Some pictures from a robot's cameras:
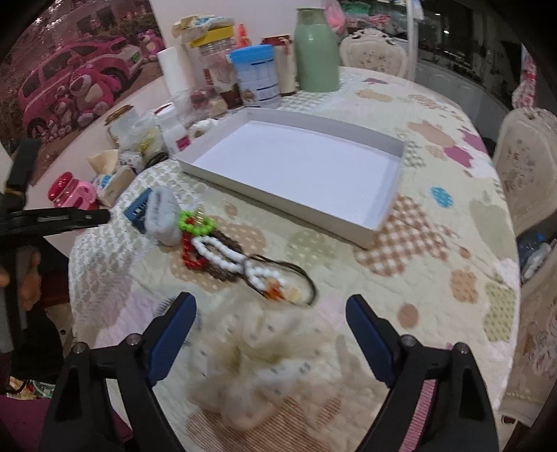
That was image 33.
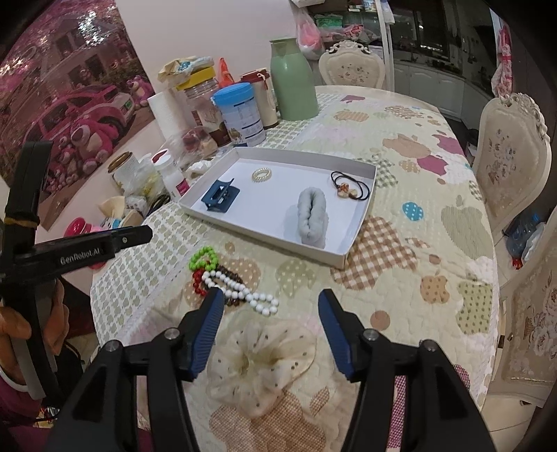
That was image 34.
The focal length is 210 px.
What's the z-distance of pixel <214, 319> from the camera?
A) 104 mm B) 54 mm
A)
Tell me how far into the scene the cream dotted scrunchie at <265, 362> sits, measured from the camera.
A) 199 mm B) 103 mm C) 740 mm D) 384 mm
A)
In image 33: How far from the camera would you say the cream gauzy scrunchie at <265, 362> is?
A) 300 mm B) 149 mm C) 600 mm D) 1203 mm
B)
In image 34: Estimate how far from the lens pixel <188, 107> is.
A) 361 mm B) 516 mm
B)
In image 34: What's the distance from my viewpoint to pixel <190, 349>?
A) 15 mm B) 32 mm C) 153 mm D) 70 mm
D)
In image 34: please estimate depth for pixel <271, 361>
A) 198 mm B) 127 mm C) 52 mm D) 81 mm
A)
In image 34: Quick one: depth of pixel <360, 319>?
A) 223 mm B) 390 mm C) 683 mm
A)
